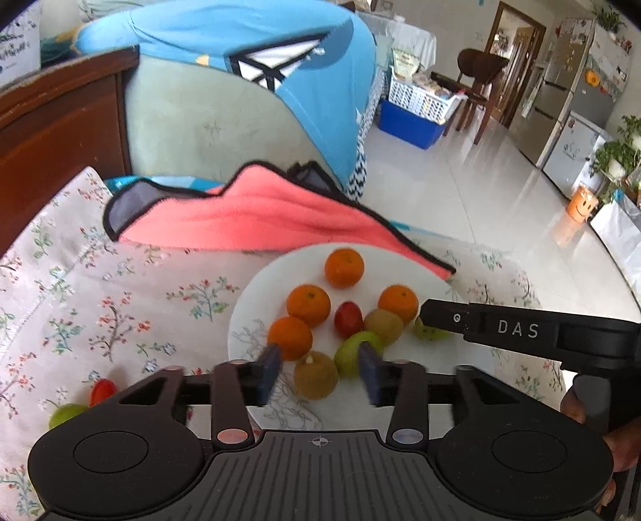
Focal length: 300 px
depth at the surface at (x=198, y=154) - 13.5 in
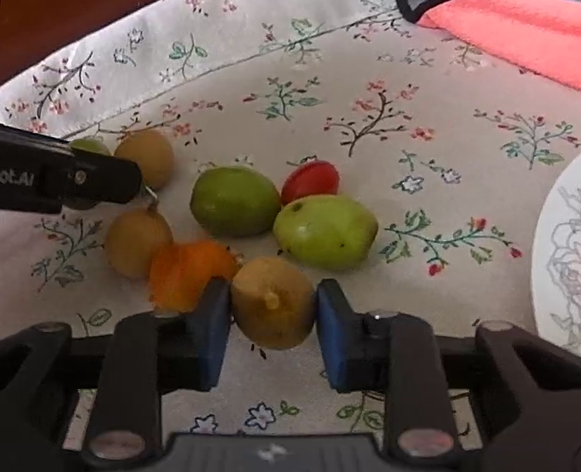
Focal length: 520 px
depth at the surface at (x=111, y=184) - 6.4 in
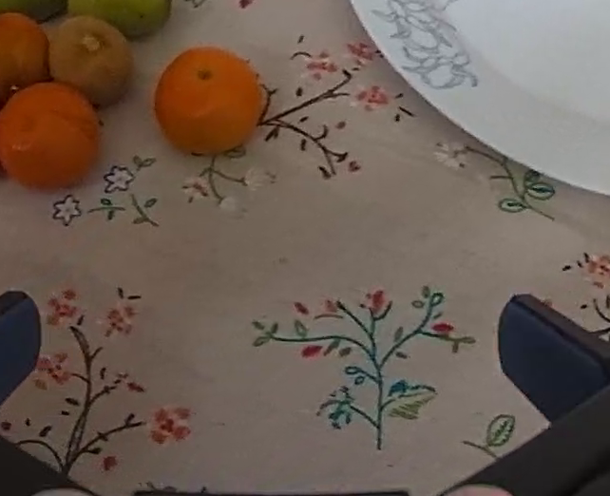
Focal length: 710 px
depth at the surface at (x=57, y=203) - 8.3 in
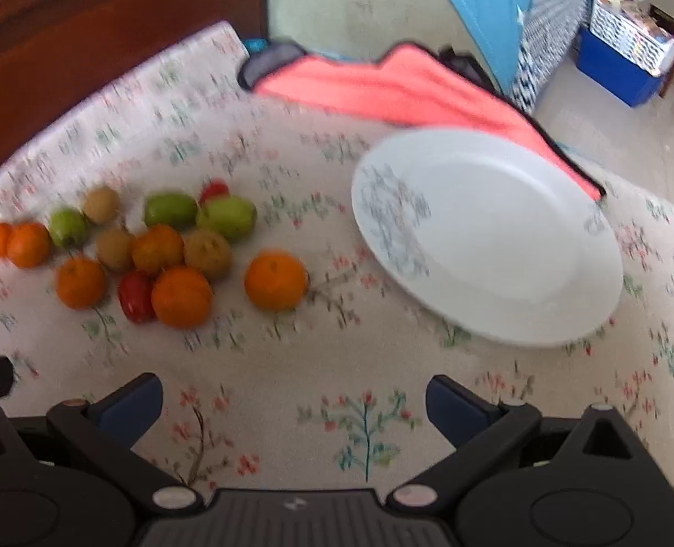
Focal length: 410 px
depth at the surface at (x=9, y=20) - 7.6 in
